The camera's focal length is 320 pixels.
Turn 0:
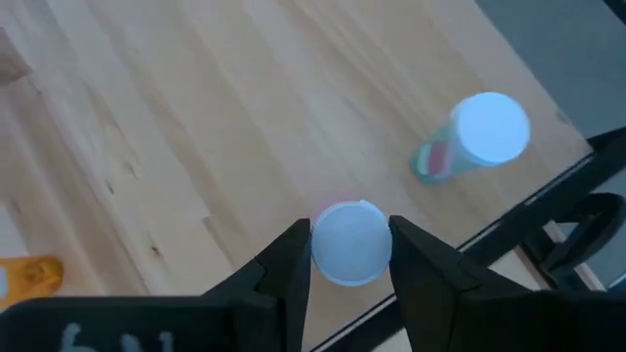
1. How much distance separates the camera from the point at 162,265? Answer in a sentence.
The camera is 30.2cm from the point at 162,265.
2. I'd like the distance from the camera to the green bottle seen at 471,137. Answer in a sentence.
It's about 11.1cm away.
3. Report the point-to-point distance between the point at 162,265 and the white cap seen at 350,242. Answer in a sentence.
They're about 26.7cm apart.
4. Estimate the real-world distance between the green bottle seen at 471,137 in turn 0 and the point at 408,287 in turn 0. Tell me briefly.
Straight line: 5.9cm.
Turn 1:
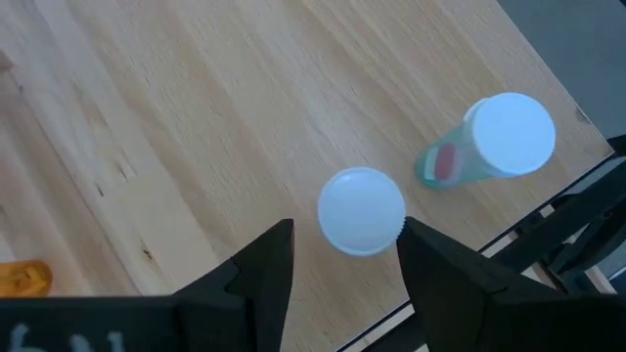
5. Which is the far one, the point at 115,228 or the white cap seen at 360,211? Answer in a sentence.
That would be the point at 115,228.
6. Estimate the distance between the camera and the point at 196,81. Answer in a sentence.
I'd say 16.1cm.
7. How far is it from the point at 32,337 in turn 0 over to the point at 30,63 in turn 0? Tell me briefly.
Roughly 42.5cm.
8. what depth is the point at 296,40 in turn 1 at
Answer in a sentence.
The point at 296,40 in turn 1 sits about 16.5cm away.
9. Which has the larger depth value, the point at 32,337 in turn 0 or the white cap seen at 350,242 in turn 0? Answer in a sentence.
The white cap seen at 350,242 in turn 0 is further away.
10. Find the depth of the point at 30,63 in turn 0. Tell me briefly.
33.2cm from the camera.
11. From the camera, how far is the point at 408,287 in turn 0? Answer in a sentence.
It's 8.5cm away.
